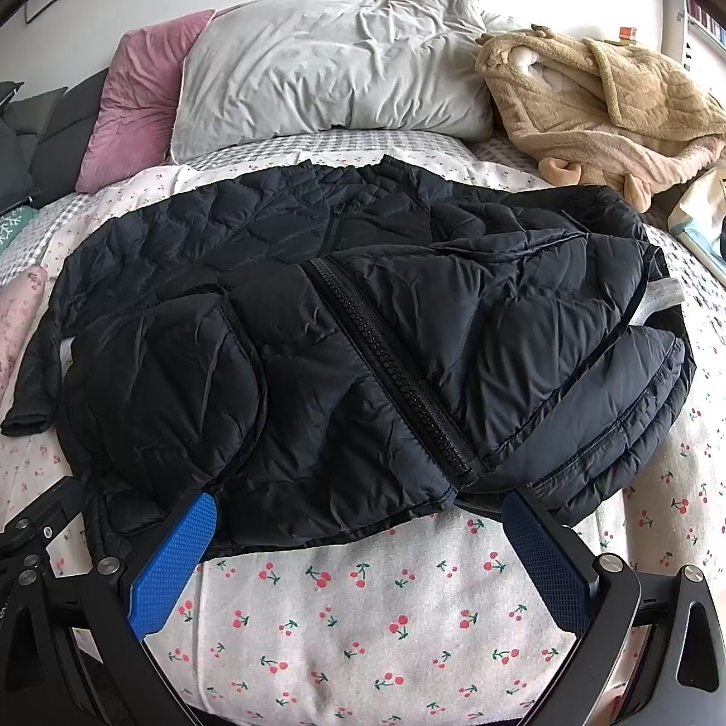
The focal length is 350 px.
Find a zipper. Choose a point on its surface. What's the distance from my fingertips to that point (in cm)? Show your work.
Where the fingertips would meet: pixel (361, 482), depth ≈ 12.9 cm
Zipper: pixel (378, 346), depth ≈ 15.2 cm
Forward = object depth − fingertip depth = 15.2 − 12.9 = 2.3 cm
Right of the fingertips ≈ 0.8 cm
Down from the fingertips ≈ -5.4 cm
Total distance = √(forward² + right² + down²) = √(2.3² + 0.8² + (-5.4)²) = 5.9 cm
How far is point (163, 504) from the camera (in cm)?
20.3
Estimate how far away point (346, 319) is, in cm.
15.7
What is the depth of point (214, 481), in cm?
17.6
